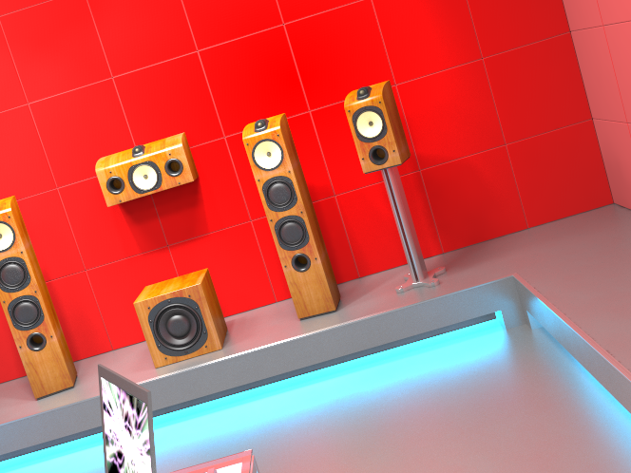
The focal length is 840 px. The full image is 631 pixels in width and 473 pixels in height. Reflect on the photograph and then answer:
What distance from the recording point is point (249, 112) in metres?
4.68

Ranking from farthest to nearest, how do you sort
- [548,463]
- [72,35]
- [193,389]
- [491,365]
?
[72,35], [193,389], [491,365], [548,463]

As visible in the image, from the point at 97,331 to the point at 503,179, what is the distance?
249 centimetres

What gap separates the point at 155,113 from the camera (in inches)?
184

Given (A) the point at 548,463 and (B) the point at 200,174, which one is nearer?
(A) the point at 548,463

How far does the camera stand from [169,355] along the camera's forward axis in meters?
4.30

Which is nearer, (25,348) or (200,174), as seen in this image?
(25,348)

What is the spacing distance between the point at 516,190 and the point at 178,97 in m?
1.98

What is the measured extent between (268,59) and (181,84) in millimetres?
507

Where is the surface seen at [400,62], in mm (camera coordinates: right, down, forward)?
(471, -967, 4654)

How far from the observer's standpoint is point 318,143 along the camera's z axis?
4.73 metres

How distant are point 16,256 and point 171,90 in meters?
1.23

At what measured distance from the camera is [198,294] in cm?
424

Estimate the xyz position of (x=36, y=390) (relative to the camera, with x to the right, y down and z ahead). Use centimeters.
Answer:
(-145, 80, 437)

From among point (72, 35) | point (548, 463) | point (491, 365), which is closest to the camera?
point (548, 463)

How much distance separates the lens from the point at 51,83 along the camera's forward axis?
463cm

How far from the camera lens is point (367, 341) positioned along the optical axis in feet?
13.5

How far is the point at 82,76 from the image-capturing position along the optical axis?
463 cm

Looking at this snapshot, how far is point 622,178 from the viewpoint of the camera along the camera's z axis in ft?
15.0

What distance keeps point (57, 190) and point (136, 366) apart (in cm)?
112

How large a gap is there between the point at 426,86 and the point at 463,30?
364 mm

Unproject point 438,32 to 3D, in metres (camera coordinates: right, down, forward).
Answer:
(0.68, -1.12, 4.63)
